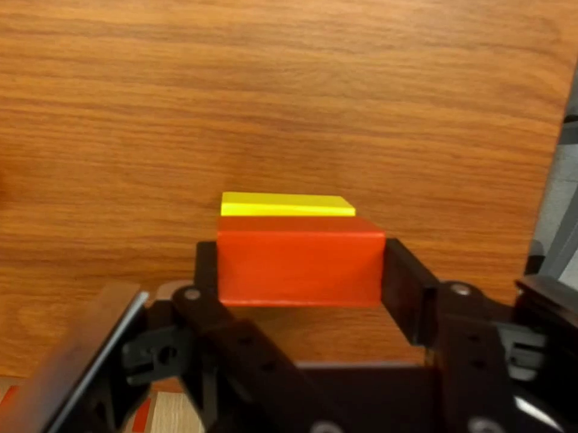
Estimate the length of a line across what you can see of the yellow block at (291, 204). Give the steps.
Physical span ≈ 5.9 cm
Opposite edges: (221, 204), (351, 205)
Apparent span = sqrt((351 - 221)^2 + (205 - 204)^2) = 130 px
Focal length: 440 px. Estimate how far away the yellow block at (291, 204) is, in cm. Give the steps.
Depth = focal length * physical span / apparent span = 440 * 5.9 / 130 = 20.0 cm
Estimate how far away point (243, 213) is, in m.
0.197
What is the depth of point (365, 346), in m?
0.248
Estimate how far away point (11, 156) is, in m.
0.228
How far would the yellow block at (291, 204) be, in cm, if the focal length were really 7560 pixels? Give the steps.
Depth = focal length * physical span / apparent span = 7560 * 5.9 / 130 = 343.1 cm
